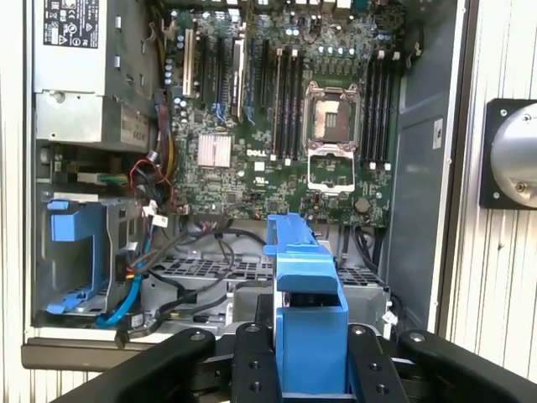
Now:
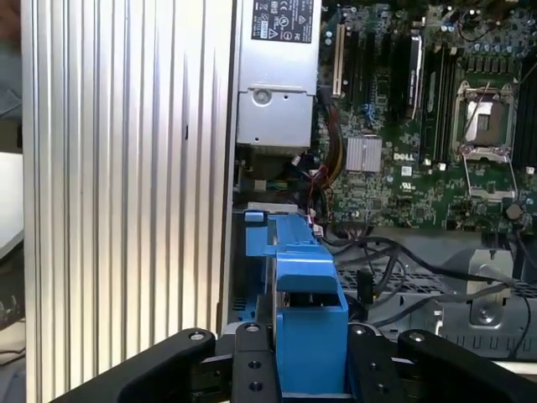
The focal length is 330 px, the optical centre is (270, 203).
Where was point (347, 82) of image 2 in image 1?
[198, 83]
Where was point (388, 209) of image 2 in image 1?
[243, 202]
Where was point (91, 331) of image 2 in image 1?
out of view
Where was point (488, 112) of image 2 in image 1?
[335, 110]
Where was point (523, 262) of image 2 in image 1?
[380, 254]
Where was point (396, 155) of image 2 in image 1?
[249, 151]
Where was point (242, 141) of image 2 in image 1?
[40, 137]
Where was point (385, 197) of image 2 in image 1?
[240, 191]
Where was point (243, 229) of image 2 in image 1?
[52, 217]
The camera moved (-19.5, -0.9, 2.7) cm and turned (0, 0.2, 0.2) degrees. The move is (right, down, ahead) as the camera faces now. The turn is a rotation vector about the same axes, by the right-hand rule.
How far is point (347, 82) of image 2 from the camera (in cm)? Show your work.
Same point in image 1: (198, 83)
Lens distortion: small
With the camera's turn undone = (198, 83) rotated by (0, -0.2, -0.2) degrees = (196, 83)
Shift in x = 196 - 347 = -151 px
Pixels from centre = 196 - 270 = -74 px
Depth = (focal length · move right - pixels from centre · move ahead) / shift = (330 · (-19.5) - (-74) · 2.7) / (-151) = (-6435 - (-199.8)) / (-151) = -6235.2 / (-151) = 41.3 cm
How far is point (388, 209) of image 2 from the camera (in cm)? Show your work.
Same point in image 1: (243, 202)
Lens distortion: small
With the camera's turn undone = (243, 202) rotated by (0, -0.2, -0.2) degrees = (242, 202)
Shift in x = 242 - 388 = -146 px
Pixels from centre = 242 - 270 = -28 px
Depth = (focal length · move right - pixels from centre · move ahead) / shift = (330 · (-19.5) - (-28) · 2.7) / (-146) = (-6435 - (-75.6)) / (-146) = -6359.4 / (-146) = 43.6 cm
